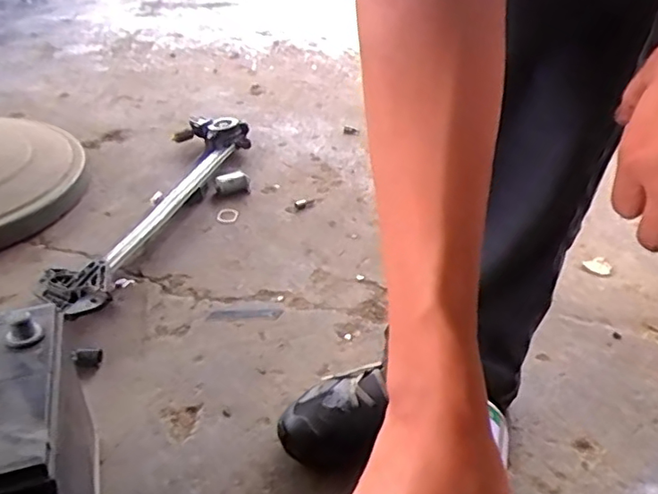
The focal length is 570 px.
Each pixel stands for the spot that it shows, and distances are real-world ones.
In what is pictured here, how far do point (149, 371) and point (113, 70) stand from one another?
42.01 inches

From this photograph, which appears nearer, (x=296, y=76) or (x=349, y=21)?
(x=296, y=76)

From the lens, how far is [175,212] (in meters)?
0.908

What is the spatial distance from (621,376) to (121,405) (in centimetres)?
57.5

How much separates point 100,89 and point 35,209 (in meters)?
0.606

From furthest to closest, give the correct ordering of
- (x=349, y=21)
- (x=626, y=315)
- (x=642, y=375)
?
(x=349, y=21) → (x=626, y=315) → (x=642, y=375)

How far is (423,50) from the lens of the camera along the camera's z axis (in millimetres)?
247

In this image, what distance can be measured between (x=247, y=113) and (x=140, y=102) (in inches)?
10.36

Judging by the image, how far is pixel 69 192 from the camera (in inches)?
36.51

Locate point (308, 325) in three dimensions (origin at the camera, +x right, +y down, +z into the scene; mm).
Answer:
(-26, 100, 728)

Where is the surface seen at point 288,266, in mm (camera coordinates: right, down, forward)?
(-59, 28, 833)

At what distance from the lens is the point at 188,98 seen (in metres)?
1.350

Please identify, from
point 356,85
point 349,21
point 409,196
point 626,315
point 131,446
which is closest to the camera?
point 409,196

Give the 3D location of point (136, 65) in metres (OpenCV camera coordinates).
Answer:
(-0.514, -0.483, 1.521)

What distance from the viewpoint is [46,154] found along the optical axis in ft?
3.162

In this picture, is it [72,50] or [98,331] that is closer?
[98,331]

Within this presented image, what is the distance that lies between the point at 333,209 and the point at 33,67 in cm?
103.1

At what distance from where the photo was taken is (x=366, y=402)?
549 millimetres

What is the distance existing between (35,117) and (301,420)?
0.990 metres

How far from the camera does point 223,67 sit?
156.6cm

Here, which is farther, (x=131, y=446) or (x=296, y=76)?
(x=296, y=76)

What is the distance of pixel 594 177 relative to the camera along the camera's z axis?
1.372ft

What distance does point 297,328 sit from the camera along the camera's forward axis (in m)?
0.722
